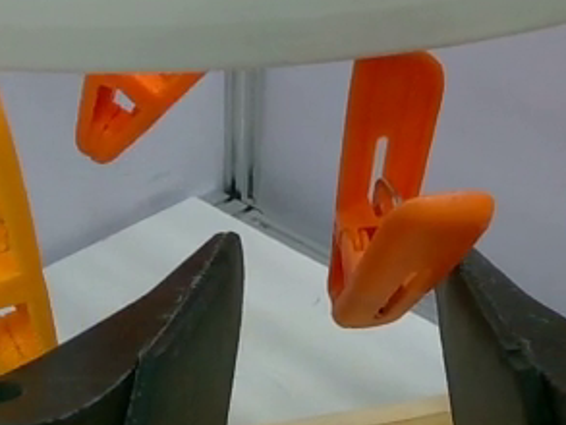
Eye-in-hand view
I need to know: is the spot at (352,45) over 70 mm from the camera? -> Yep
From where the camera sits, does the spot at (281,99) lie nearer than the spot at (26,116)? -> Nope
Find which of the spot at (257,188) and the spot at (55,395) lies farther from the camera. -> The spot at (257,188), I'd say.
How far does the camera sit from the spot at (308,140) in mm? -> The camera is 821 mm from the spot at (308,140).
What is the depth value of the spot at (0,414) in mm? -> Depth: 69 mm.
What is the true 3D distance from the spot at (281,99) to the spot at (352,45) in mm? -> Just about 738 mm.
